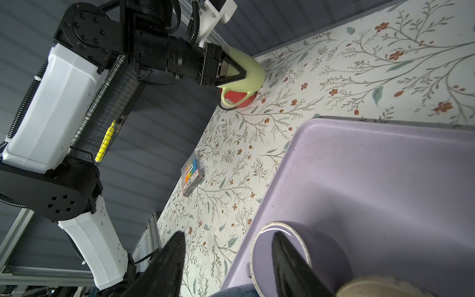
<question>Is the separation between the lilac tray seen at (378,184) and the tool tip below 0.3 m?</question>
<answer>yes</answer>
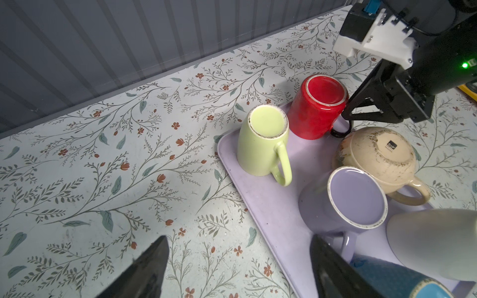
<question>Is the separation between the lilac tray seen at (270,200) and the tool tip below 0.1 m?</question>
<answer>no</answer>
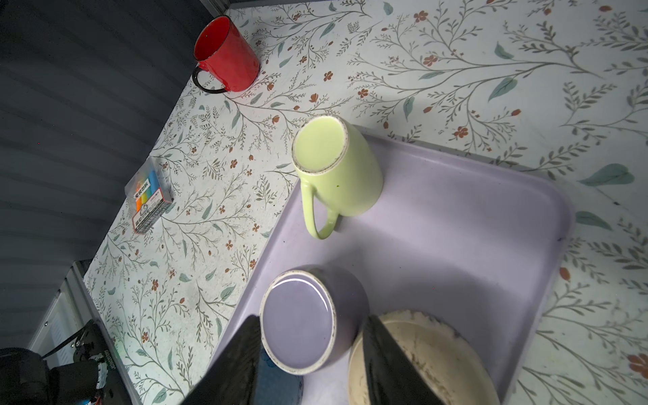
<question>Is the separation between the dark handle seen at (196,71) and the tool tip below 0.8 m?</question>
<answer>yes</answer>
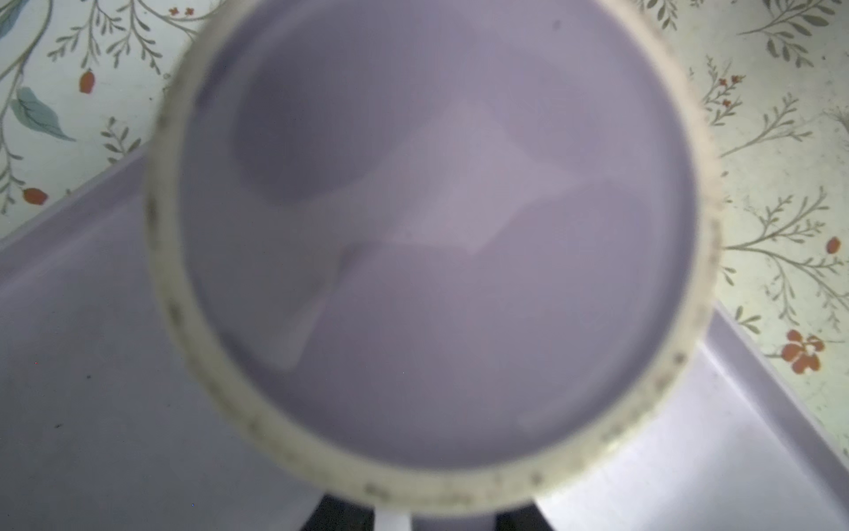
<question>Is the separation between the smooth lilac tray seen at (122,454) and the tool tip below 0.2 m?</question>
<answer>yes</answer>
